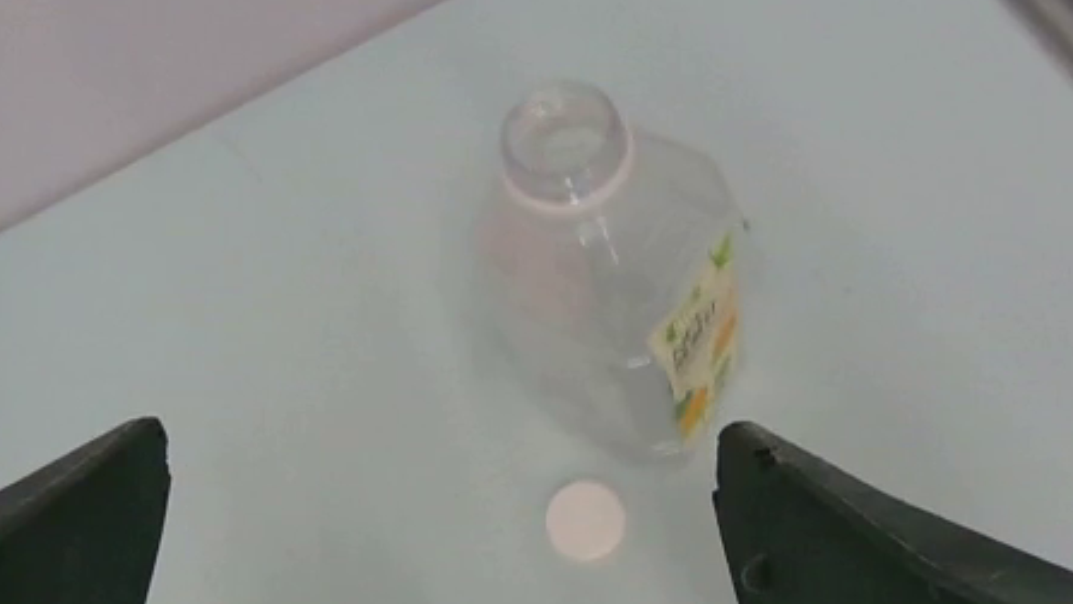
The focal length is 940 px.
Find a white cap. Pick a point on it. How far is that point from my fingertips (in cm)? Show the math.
Where the fingertips would meet: pixel (438, 445), depth ≈ 14.9 cm
White cap: pixel (585, 520), depth ≈ 44.8 cm
Forward = object depth - fingertip depth = 44.8 - 14.9 = 29.9 cm
Right of the fingertips ≈ 6.7 cm
Down from the fingertips ≈ 7.0 cm
Distance = √(forward² + right² + down²) = √(29.9² + 6.7² + 7.0²) = 31.4 cm
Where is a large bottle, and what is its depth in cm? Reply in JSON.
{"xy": [609, 270], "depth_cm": 30.0}
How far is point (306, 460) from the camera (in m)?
0.514
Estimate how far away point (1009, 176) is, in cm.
45.4
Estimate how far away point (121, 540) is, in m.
0.129
